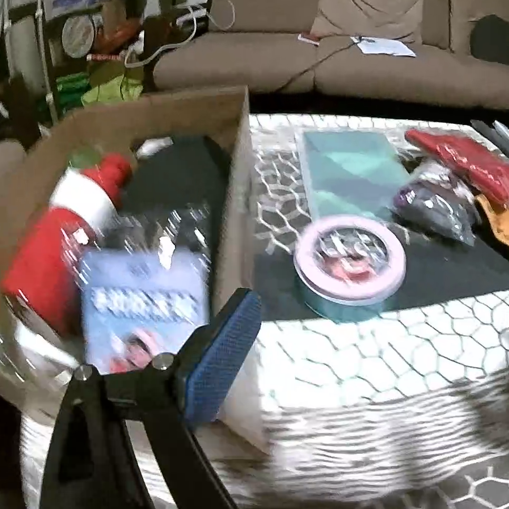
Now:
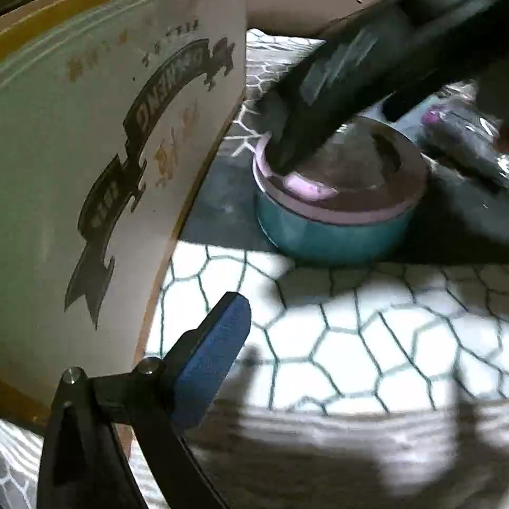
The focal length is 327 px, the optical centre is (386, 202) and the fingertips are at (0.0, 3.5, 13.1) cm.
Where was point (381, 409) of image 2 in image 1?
[401, 395]
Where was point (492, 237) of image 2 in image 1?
[453, 281]
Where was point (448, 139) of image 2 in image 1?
[414, 214]
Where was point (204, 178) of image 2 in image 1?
[256, 275]
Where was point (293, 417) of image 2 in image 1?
[356, 408]
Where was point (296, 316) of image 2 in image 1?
[344, 353]
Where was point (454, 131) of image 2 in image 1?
[419, 209]
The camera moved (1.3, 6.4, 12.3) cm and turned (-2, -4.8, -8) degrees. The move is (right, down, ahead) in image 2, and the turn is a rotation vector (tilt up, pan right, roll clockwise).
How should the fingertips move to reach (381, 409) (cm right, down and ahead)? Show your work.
In image 1: (401, 395)
Lens distortion: too large to triangulate
Estimated depth ≈ 13.2 cm
Right of the camera ≈ -0.2 cm
Down from the camera ≈ 9.8 cm
From the fingertips = (right, down, depth) - fingertips = (-0.2, 9.8, 13.2) - (0.0, 3.5, 13.1) = (-0.2, 6.3, 0.1) cm
Would the fingertips close on that exact spot? no
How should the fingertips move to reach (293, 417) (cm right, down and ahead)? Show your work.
In image 1: (356, 408)
Lens distortion: large, but it mostly cancels out here
With the camera's turn undone = (356, 408) rotated by (2, 4.8, 8) degrees = (357, 387)
Disparity in x = 357 - 293 = 64 px
Pixels from centre = 357 - 386 = -29 px
Depth = (focal length * move right - pixels from centre * move ahead) / disparity = (327 * 1.3 - (-29) * 12.3) / 64 = (425.1 - (-356.7)) / 64 = 781.8 / 64 = 12.2 cm
Right of the camera ≈ -4.3 cm
Down from the camera ≈ 9.8 cm
From the fingertips = (right, down, depth) - fingertips = (-4.3, 9.8, 12.2) - (0.0, 3.5, 13.1) = (-4.3, 6.3, -0.9) cm
Would the fingertips close on that exact spot? no
